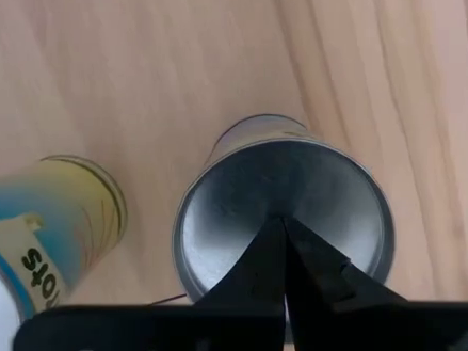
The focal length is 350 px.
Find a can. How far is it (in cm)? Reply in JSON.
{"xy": [277, 174], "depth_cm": 10.8}
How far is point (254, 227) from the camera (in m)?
0.111
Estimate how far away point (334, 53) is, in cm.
22.6
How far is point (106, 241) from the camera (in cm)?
20.1
